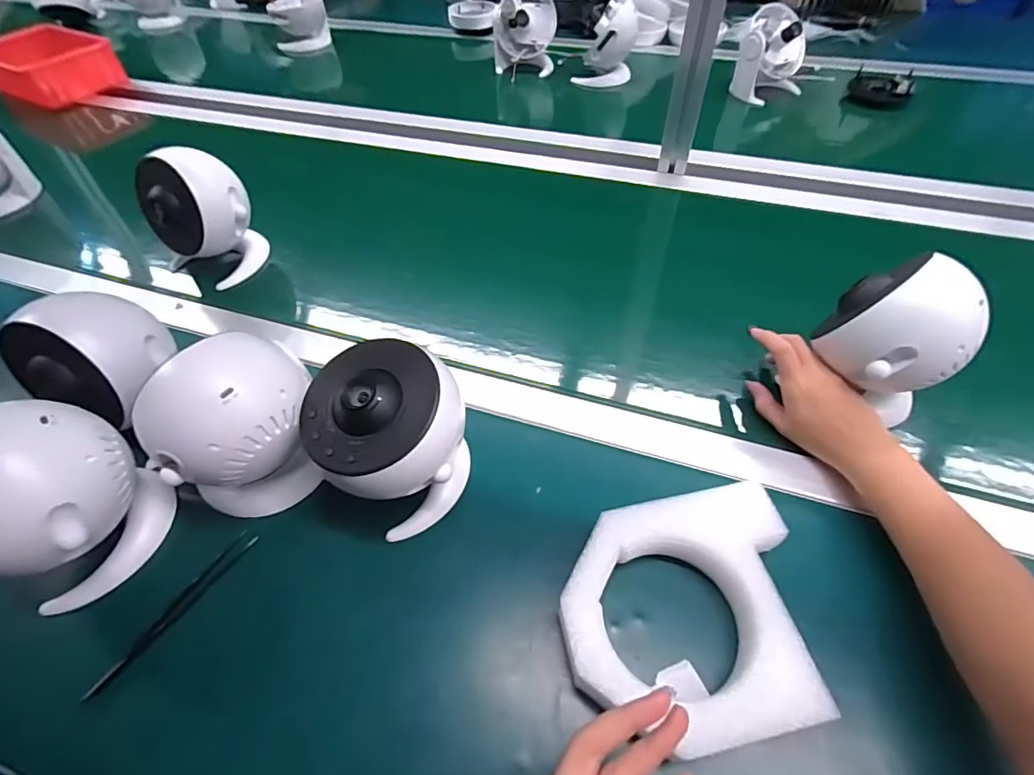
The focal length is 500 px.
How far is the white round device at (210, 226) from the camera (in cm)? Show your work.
Edge pixels: (161, 147), (236, 286)
Actual size across the view ≈ 18.3 cm
Size in pixels = sqrt((236 - 161)^2 + (286 - 147)^2) = 158 px
Depth = focal length * actual size / size in pixels = 500 * 18.3 / 158 = 57.9 cm
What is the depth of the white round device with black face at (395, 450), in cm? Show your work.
Edge pixels: (389, 338), (389, 542)
Actual size across the view ≈ 15.8 cm
Size in pixels = 542 - 338 = 204 px
Depth = focal length * actual size / size in pixels = 500 * 15.8 / 204 = 38.7 cm
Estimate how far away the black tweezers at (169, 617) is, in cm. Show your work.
Edge pixels: (83, 701), (253, 534)
Actual size across the view ≈ 17.3 cm
Size in pixels = sqrt((253 - 83)^2 + (701 - 534)^2) = 238 px
Depth = focal length * actual size / size in pixels = 500 * 17.3 / 238 = 36.3 cm
